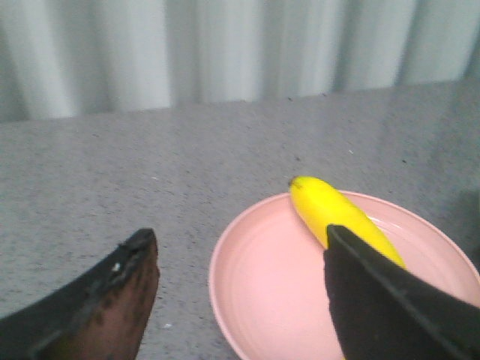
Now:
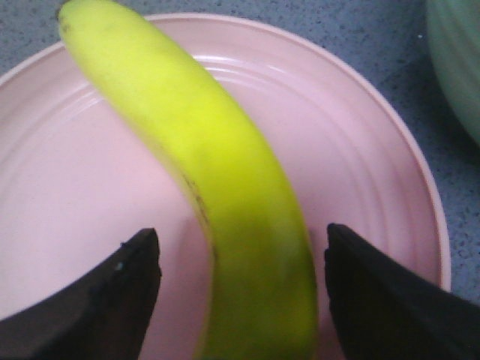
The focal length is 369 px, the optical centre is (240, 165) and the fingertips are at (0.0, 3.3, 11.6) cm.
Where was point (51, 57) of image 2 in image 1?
[280, 199]
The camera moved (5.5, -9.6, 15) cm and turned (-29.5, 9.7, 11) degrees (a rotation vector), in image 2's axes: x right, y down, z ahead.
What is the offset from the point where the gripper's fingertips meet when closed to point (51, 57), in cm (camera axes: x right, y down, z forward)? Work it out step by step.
In image 1: (280, 199)
Lens distortion: small
With the camera's turn undone = (280, 199) rotated by (29.5, -9.7, -11) degrees = (204, -3)
Disparity in x = 204 - 51 = 153 px
Pixels from centre = 204 - 240 = -36 px
Depth = (focal length · move right - pixels from centre · move ahead) / disparity = (369 · 5.5 - (-36) · 15) / 153 = (2029.5 - (-540)) / 153 = 2569.5 / 153 = 16.8 cm
Right of the camera ≈ -8.5 cm
Down from the camera ≈ -4.8 cm
Offset = (right, down, depth) - fingertips = (-8.5, -4.8, 16.8) - (0.0, 3.3, 11.6) = (-8.5, -8.1, 5.2) cm
Between the fingers? no
